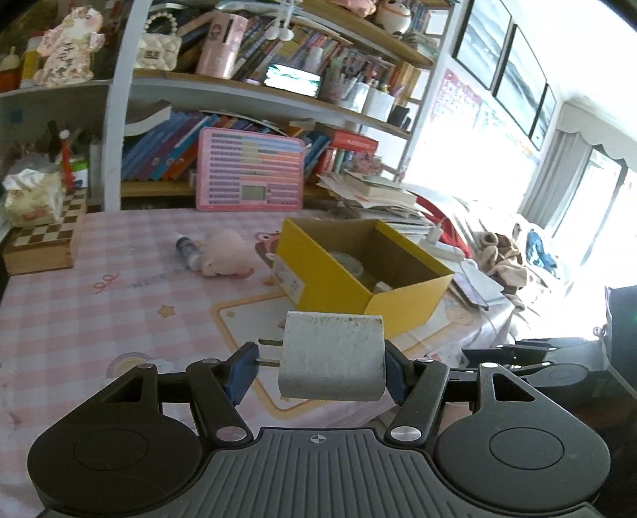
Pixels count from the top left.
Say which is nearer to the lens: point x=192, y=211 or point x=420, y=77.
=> Point x=192, y=211
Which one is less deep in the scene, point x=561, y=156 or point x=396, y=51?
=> Point x=396, y=51
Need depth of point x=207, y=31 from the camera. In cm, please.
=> 49.7 cm
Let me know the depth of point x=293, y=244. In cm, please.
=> 47.7 cm
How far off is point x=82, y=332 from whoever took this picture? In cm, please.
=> 29.9 cm
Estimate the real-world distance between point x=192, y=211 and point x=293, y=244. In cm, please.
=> 35.8 cm
